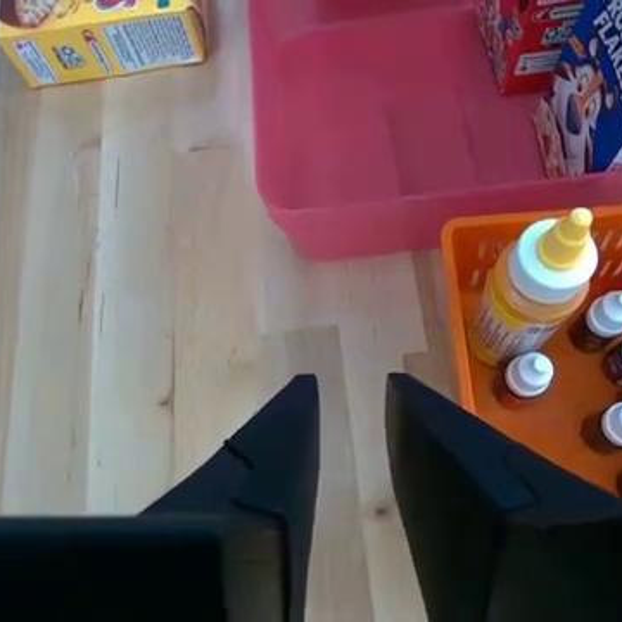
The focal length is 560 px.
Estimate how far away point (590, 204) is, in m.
0.254
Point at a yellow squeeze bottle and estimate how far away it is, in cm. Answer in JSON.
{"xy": [541, 273], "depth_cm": 19.0}
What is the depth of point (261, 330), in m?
0.297
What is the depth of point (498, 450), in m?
0.073
